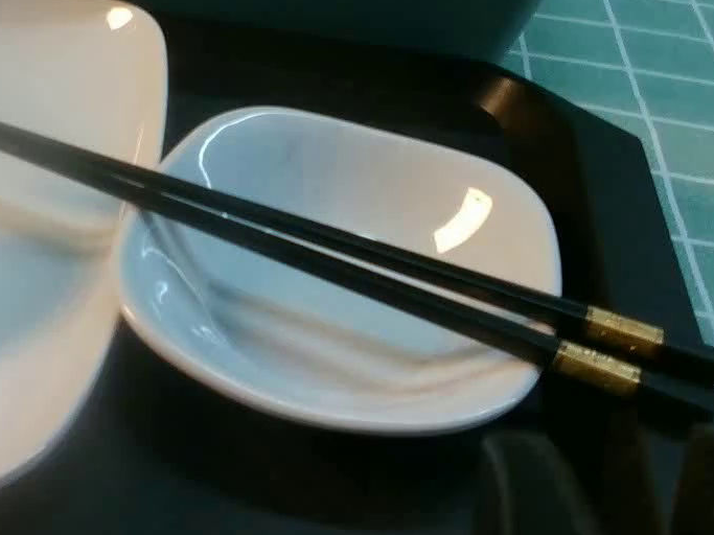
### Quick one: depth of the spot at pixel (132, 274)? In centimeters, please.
25.3 cm.

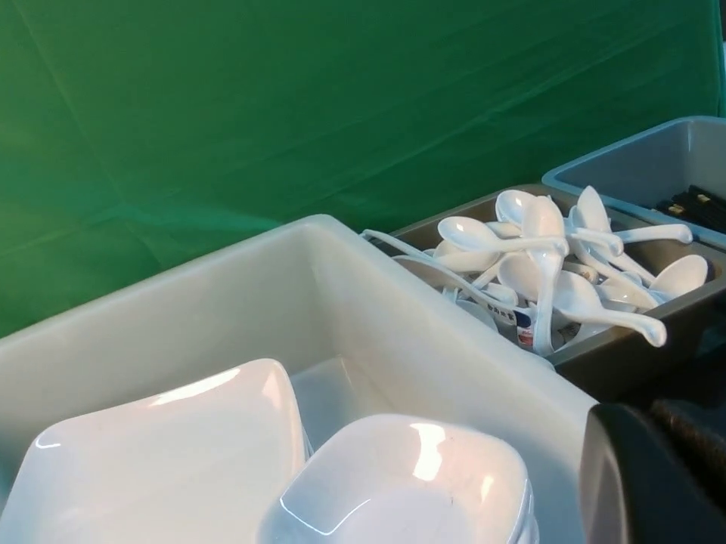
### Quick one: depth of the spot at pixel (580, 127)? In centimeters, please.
78.9 cm.

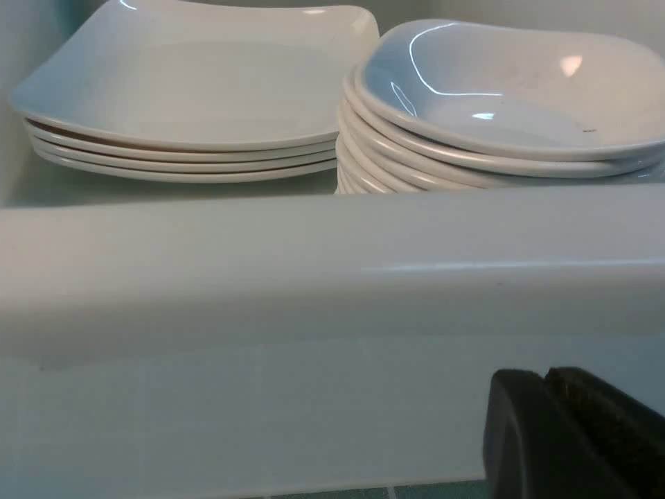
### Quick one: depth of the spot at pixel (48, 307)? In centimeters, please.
11.4 cm.

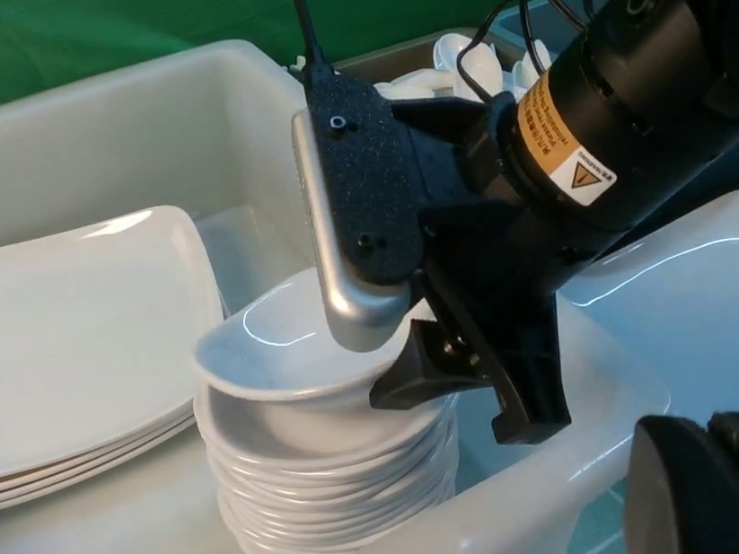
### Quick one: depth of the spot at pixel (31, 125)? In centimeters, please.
63.7 cm.

